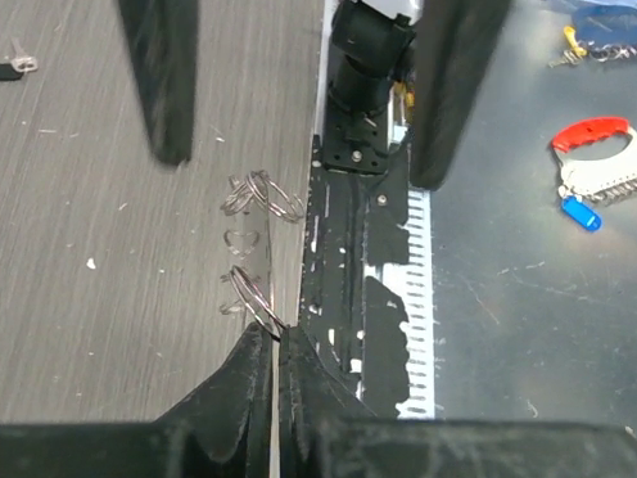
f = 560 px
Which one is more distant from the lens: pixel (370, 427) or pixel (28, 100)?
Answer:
pixel (28, 100)
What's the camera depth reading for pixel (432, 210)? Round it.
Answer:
59 cm
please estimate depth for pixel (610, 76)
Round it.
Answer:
75 cm
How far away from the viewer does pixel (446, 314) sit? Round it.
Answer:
54 cm
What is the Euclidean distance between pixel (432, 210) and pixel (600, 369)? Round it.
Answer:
22 cm
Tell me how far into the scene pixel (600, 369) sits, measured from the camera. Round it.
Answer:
55 cm
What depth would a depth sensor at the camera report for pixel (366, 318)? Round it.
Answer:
52 cm
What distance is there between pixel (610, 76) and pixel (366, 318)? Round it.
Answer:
49 cm
